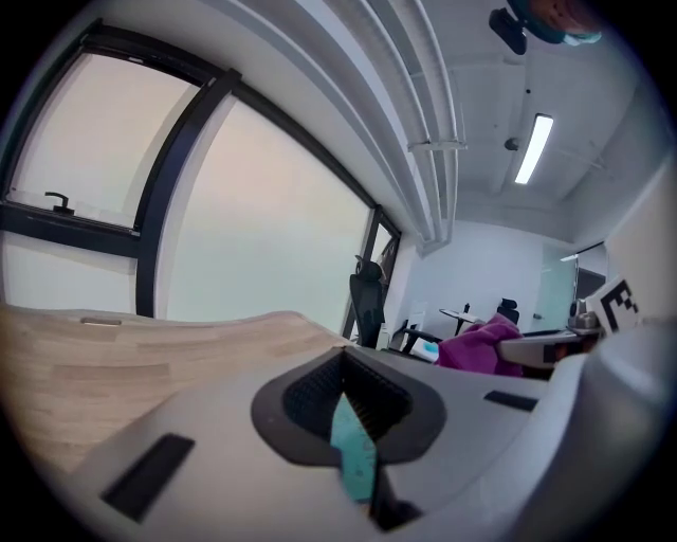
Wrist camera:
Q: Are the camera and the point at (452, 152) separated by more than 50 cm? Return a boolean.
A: true
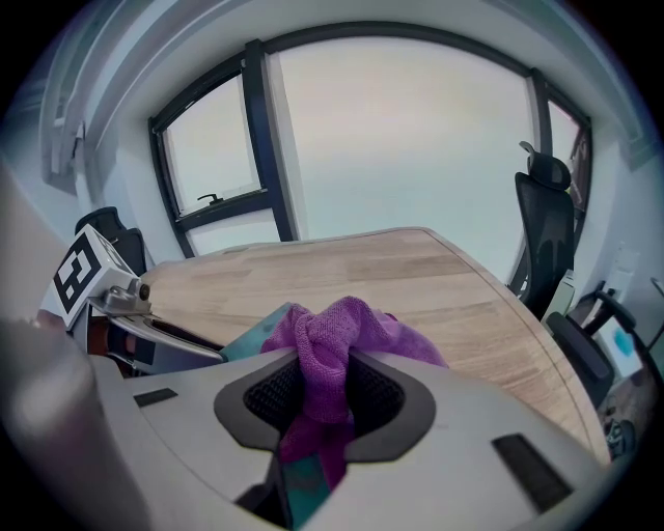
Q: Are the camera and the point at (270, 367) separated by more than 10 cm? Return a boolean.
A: false
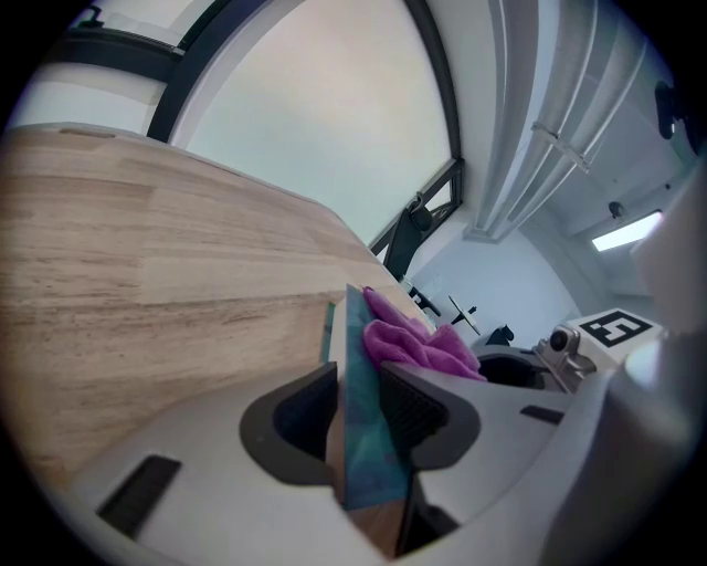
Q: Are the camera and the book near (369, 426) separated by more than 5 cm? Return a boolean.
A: true
